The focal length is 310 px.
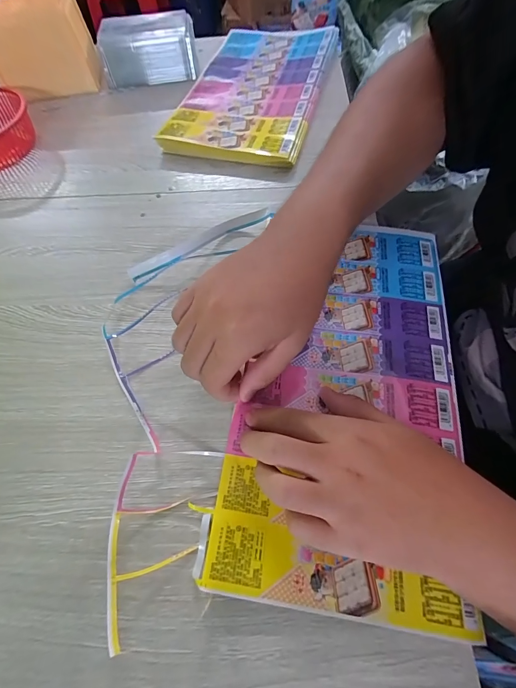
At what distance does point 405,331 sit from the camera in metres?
0.279

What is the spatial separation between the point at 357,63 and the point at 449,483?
2.341 ft

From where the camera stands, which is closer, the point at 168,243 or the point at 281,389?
the point at 281,389

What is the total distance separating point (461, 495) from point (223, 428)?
6.21 inches

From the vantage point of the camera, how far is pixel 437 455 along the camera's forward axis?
0.631ft

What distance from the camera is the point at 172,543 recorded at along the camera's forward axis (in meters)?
0.207

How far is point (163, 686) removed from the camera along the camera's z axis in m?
0.173

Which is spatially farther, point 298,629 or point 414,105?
point 414,105

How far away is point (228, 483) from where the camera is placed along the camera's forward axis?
22.0 cm

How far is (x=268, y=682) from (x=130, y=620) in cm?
9.1

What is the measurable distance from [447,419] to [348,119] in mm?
258

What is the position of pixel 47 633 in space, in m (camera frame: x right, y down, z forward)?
(-0.135, 0.184, 0.183)

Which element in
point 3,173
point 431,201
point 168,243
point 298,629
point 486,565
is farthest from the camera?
point 431,201

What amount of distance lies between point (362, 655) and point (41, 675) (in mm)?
195

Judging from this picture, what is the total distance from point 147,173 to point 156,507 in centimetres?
38.3

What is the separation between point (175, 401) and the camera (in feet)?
0.833

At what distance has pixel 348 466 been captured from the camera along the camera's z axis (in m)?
0.185

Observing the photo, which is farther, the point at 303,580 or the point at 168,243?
the point at 168,243

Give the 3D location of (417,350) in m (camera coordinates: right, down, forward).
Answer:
(0.134, 0.006, 0.272)

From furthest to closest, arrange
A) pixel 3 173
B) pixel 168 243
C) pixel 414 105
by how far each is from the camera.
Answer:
pixel 3 173
pixel 168 243
pixel 414 105

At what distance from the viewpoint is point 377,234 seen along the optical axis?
12.93 inches

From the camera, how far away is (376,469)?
18.3cm

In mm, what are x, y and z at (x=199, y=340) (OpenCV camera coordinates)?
(-41, -2, 212)
